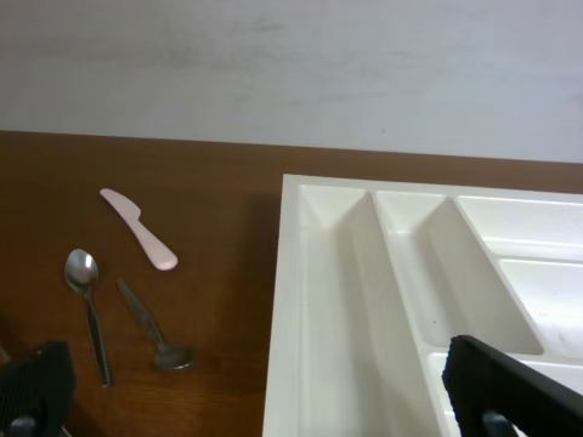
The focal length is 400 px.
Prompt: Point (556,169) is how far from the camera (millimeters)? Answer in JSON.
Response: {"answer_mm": 625}

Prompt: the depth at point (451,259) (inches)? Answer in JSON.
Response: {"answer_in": 15.2}

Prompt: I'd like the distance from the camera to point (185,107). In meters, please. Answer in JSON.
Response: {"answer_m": 0.602}

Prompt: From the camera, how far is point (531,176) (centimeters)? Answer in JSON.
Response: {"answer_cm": 59.3}

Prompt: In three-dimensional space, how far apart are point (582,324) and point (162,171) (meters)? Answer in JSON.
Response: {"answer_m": 0.485}

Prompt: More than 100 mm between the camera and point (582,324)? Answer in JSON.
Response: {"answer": true}

